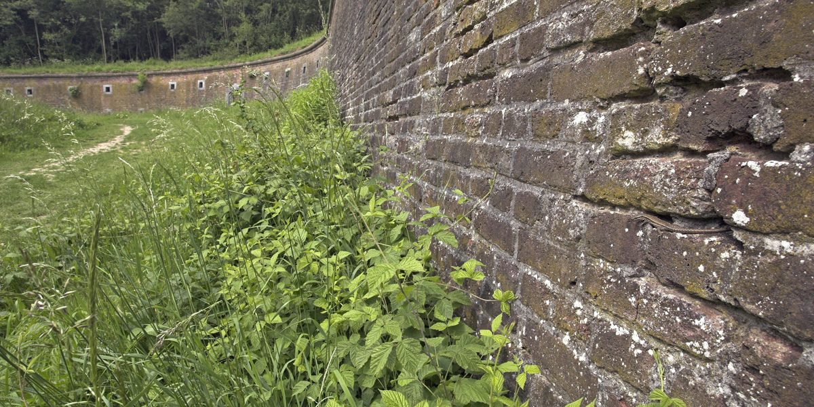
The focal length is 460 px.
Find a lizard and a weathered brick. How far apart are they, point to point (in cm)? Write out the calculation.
Lizard: at (674, 227), depth ≈ 54.3 cm
Weathered brick: at (652, 186), depth ≈ 56.9 cm
Gap across the image ≈ 5.1 cm
Depth gap = 56.9 − 54.3 = 2.6 cm
Straight-line distance = √(gap across the image² + depth gap²) = √(5.1² + 2.6²) = 5.7 cm
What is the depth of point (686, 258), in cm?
52.5
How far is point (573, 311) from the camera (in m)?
0.688
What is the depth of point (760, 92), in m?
0.471
